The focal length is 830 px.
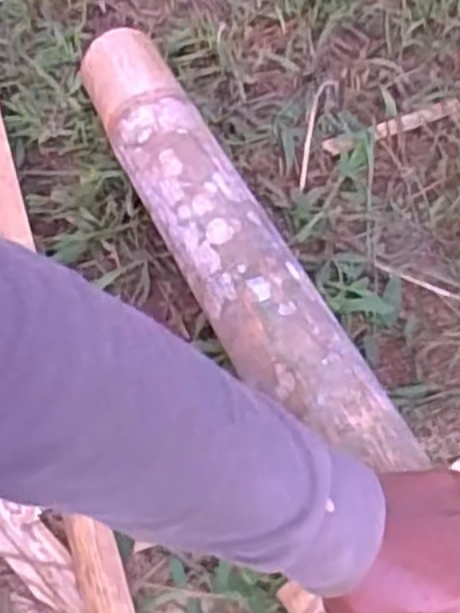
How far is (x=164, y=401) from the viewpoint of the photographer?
0.999 ft

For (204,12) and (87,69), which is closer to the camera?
(87,69)

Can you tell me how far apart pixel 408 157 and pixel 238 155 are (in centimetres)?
17.8

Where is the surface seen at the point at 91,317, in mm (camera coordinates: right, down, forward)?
(-47, 4, 284)

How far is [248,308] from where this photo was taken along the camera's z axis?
0.563 m

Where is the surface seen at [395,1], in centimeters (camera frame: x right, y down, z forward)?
(18.5, -33.9, 95.3)

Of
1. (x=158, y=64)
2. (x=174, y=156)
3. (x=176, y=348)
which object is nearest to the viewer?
(x=176, y=348)

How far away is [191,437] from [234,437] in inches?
1.00

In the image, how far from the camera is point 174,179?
651mm

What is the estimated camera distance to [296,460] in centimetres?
37.1

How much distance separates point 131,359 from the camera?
29.5cm

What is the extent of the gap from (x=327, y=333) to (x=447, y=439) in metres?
0.195

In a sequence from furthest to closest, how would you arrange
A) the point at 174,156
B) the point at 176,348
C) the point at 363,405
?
the point at 174,156 → the point at 363,405 → the point at 176,348

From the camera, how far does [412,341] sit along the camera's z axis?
71.0 cm

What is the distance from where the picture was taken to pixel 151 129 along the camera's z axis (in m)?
0.682

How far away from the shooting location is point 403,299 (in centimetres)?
73.0

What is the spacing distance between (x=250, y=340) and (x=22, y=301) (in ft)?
0.989

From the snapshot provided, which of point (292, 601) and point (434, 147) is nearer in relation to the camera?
point (292, 601)

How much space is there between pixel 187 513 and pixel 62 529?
11.27 inches

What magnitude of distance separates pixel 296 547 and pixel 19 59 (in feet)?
2.044

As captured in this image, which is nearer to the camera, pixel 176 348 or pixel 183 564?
pixel 176 348

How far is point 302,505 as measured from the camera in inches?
14.58

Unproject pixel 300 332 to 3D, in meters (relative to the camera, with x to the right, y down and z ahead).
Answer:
(0.047, 0.018, 0.548)
